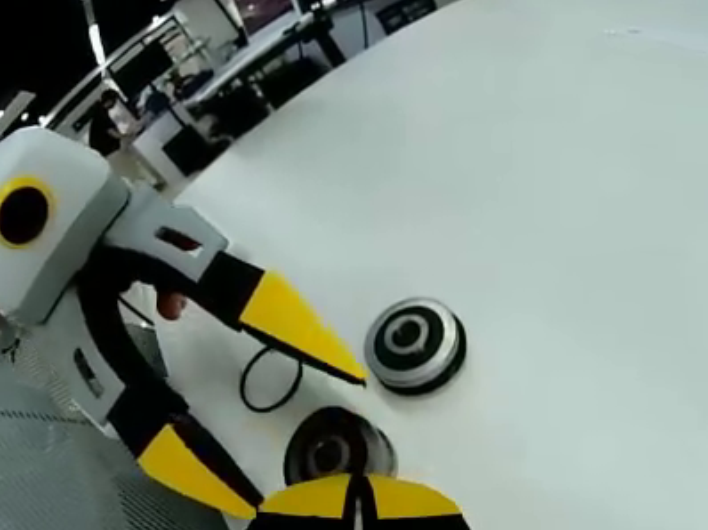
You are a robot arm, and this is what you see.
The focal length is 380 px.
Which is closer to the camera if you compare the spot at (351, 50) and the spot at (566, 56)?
spot at (566, 56)
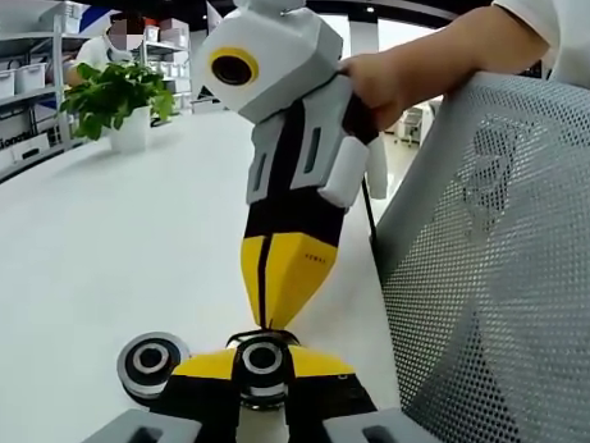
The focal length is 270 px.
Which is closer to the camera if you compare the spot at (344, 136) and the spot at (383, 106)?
spot at (344, 136)
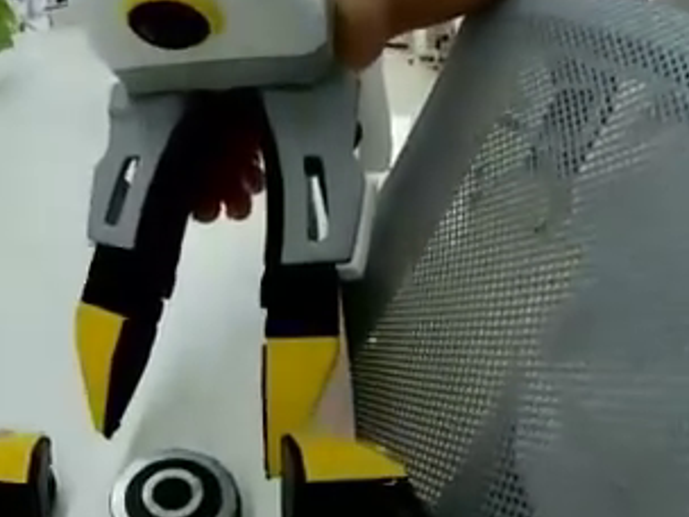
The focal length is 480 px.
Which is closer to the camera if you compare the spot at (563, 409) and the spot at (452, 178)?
spot at (563, 409)
